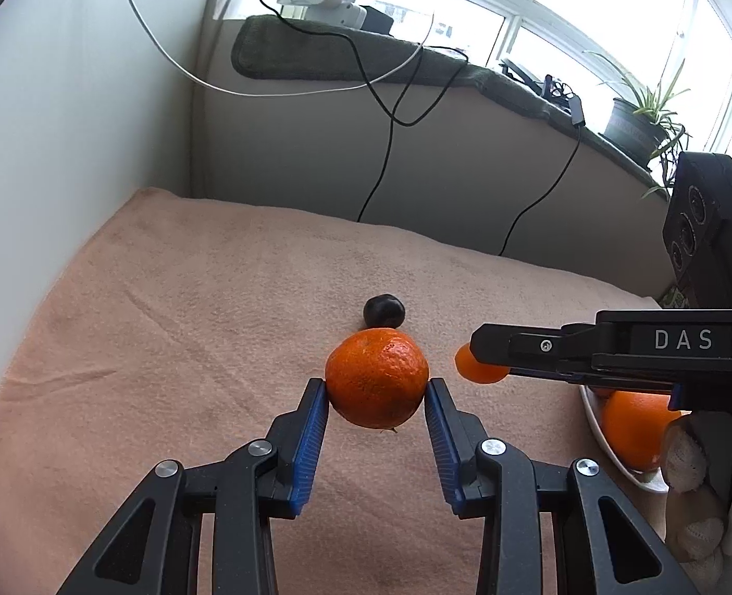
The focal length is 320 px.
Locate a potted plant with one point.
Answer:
(639,114)

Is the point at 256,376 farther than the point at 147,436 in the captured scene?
Yes

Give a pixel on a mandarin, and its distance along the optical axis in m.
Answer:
(376, 378), 0.108 m

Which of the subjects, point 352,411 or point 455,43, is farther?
point 455,43

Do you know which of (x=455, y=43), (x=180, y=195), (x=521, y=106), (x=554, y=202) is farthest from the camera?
(x=455, y=43)

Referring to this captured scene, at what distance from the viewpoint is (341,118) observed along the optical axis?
359 millimetres

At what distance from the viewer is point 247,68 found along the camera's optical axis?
0.990ft

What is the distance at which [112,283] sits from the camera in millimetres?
184

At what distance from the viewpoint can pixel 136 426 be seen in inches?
5.05

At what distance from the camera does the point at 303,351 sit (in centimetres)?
19.5

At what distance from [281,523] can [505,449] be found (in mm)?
112

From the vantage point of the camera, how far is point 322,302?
0.230 meters

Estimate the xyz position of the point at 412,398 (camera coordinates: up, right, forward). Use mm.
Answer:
(-36, 17, 111)

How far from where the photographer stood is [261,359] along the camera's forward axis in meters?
0.184

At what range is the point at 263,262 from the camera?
242 mm

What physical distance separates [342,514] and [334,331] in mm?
118

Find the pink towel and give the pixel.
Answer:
[175,323]

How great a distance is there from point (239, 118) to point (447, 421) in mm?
425

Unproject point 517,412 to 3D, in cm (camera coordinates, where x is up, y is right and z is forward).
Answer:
(-8.1, 10.7, 20.0)

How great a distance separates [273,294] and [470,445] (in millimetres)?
176

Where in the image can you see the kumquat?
(480, 367)
